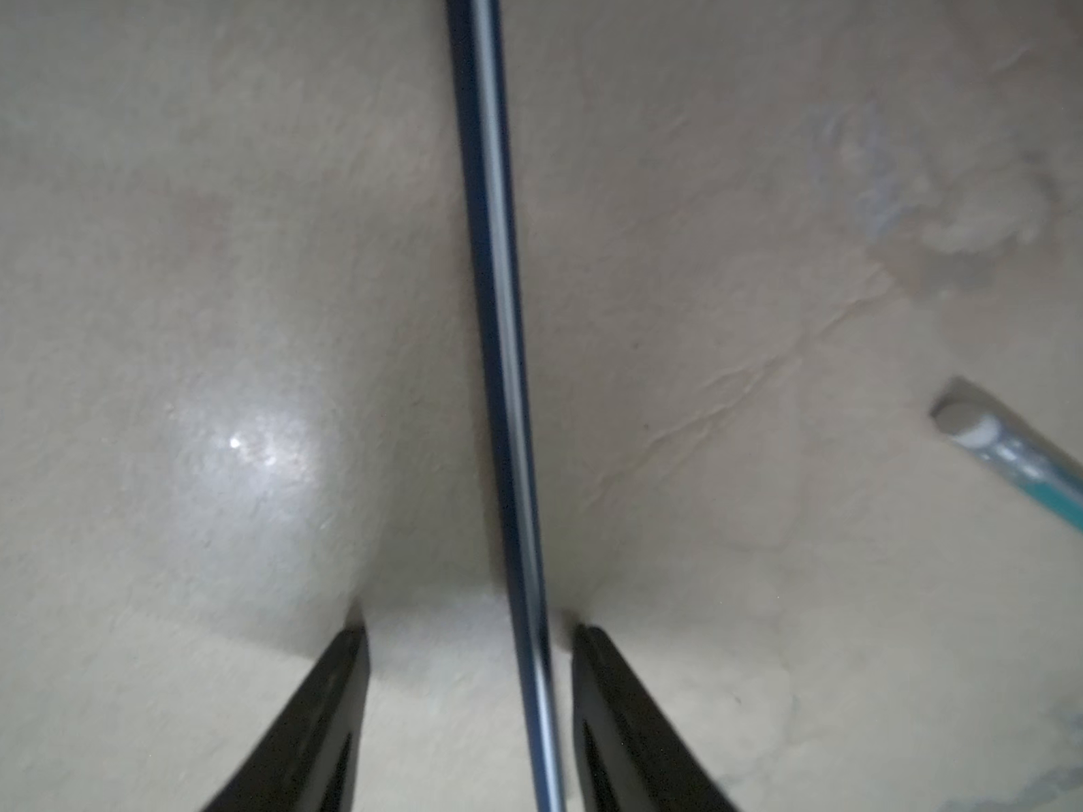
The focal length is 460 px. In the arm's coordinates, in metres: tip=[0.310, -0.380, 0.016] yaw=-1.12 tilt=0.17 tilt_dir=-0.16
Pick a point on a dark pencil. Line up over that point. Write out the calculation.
Dark pencil: pixel (500, 347)
Going straight down, the gripper lands at: (480, 653)
Gap right in the picture ≈ 0.002 m
Gap up in the picture ≈ 0.064 m
Picture right, in the arm's axes = (cos(yaw), sin(yaw)) = (cos(-1.12), sin(-1.12)) = (0.436, -0.900)
Picture up, in the arm's axes = (-sin(yaw), cos(yaw)) = (0.900, 0.436)
Move = gap right · picture right + gap up · picture up = 0.002 · (0.436, -0.900) + 0.064 · (0.900, 0.436) = (0.058, 0.026) m
Target = tip + move = (0.310, -0.380) + (0.058, 0.026) = (0.368, -0.354) m
Length of the move = √(0.058² + 0.026²) = 0.064 m
Already lined up (within 0.02 m)? 0.064 ≥ 0.02, so no
